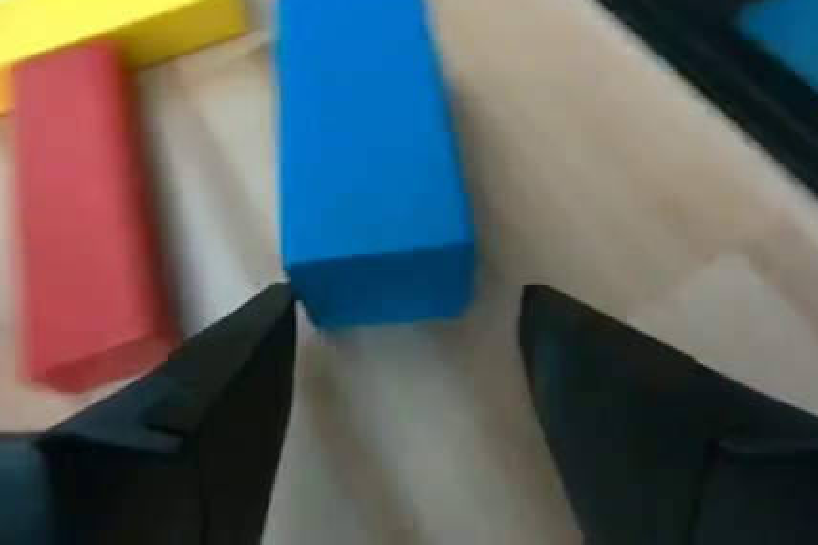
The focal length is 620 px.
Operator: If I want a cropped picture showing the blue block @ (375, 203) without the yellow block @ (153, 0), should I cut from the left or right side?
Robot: left
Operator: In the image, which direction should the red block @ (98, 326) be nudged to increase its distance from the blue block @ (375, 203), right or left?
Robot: left
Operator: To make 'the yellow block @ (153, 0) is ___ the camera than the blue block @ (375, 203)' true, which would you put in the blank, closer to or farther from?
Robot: farther from
